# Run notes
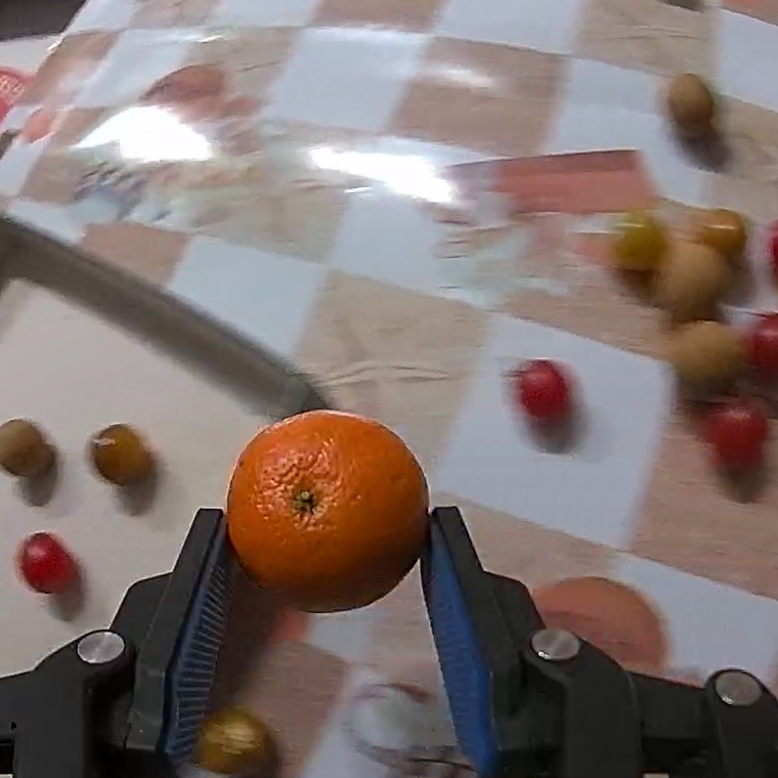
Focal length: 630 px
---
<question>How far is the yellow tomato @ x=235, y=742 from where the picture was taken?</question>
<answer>Around 174 mm.</answer>
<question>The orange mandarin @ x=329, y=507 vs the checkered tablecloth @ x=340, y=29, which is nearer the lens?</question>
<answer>The orange mandarin, by the look of it.</answer>
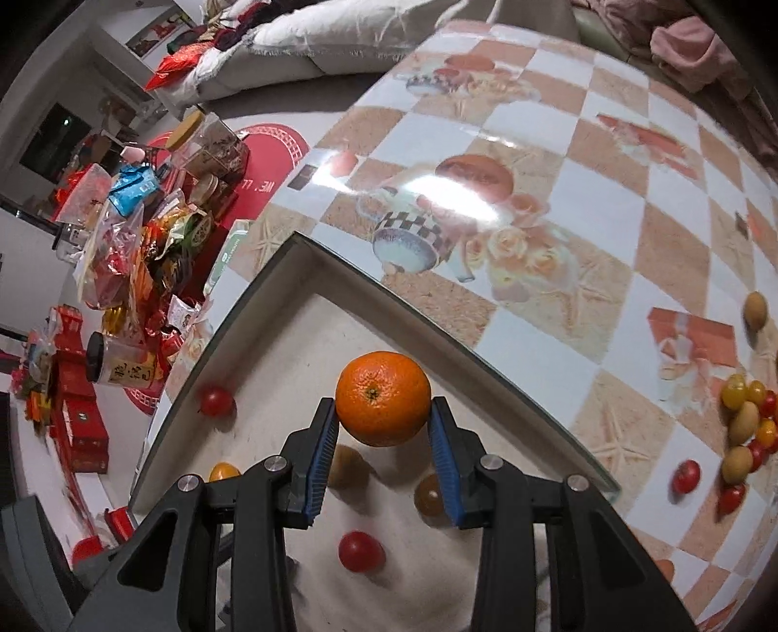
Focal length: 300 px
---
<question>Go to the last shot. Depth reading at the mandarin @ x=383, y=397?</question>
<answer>I'd say 105 mm.</answer>
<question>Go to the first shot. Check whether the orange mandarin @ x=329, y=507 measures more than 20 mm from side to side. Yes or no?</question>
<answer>Yes</answer>
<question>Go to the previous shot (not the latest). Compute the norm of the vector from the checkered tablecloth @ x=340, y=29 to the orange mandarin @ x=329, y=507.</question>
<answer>That's roughly 257 mm.</answer>
